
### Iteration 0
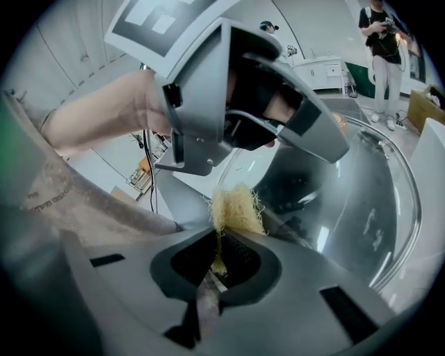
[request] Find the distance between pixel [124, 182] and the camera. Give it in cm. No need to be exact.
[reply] 288
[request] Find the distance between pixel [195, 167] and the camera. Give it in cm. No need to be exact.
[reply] 11
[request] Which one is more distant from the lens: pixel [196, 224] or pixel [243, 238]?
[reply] pixel [196, 224]
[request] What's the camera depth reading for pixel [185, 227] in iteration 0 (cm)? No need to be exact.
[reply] 19

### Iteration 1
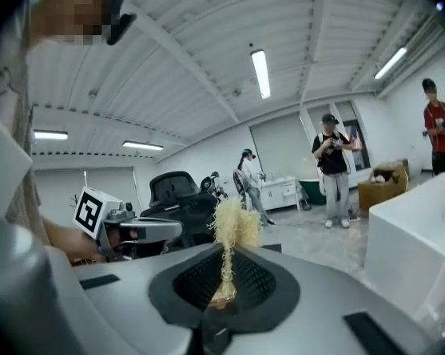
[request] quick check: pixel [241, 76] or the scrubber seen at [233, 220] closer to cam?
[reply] scrubber seen at [233, 220]
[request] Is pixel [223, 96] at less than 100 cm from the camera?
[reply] nope
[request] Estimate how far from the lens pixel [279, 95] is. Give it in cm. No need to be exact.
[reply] 260
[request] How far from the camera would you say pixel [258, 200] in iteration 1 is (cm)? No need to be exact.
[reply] 211
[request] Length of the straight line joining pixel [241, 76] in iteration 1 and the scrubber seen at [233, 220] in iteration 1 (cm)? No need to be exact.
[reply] 266
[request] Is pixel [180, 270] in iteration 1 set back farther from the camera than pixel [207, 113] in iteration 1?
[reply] nope
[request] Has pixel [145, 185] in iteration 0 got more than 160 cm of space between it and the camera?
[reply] yep
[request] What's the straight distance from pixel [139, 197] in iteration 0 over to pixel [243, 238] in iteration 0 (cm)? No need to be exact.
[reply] 440
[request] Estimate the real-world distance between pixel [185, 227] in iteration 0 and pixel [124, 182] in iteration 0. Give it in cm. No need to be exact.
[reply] 427
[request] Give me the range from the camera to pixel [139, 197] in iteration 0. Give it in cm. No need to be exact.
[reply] 320
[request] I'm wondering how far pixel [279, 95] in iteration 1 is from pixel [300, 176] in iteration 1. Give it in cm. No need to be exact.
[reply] 228
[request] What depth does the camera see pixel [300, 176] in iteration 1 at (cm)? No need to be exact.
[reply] 303
